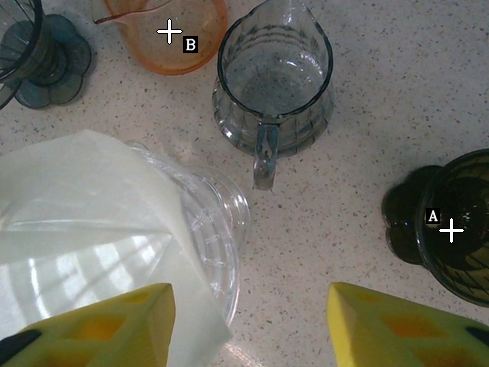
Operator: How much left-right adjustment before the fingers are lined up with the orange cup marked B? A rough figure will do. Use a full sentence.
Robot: The arm's lateral step to align the jaws with the orange cup marked B is 8 centimeters to the left.
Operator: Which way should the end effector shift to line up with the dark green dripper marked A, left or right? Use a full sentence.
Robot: Compared with the jaws, the dark green dripper marked A is off to the right.
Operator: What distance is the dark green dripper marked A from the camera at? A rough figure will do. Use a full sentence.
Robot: From the viewpoint of this photo, the dark green dripper marked A is 27 centimeters away.
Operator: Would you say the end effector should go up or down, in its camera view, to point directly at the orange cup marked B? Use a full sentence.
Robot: To aim directly at the orange cup marked B, the end effector must shift, in its own camera frame, up.
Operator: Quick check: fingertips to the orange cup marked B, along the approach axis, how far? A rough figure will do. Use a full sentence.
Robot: Along the tool axis, the orange cup marked B sits beyond the tool tip by 27 centimeters.
